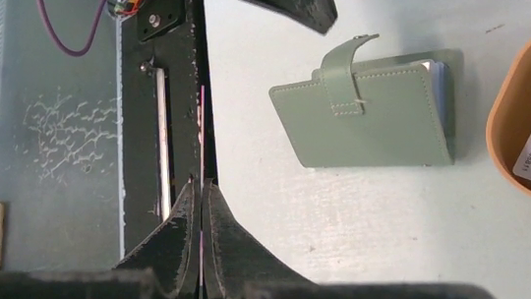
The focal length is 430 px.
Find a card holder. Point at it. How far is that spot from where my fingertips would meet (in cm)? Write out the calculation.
Where the fingertips would meet: at (201, 193), depth ~ 14.9 cm
Card holder: at (366, 115), depth ~ 26.6 cm
Forward = object depth - fingertip depth = 26.6 - 14.9 = 11.7 cm
Right of the fingertips ~ 10.2 cm
Down from the fingertips ~ -3.5 cm
Straight-line distance = sqrt(forward**2 + right**2 + down**2) = sqrt(11.7**2 + 10.2**2 + (-3.5)**2) = 15.9 cm
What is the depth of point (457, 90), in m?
0.279
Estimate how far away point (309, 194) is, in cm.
33.8
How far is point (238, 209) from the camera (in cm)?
38.1
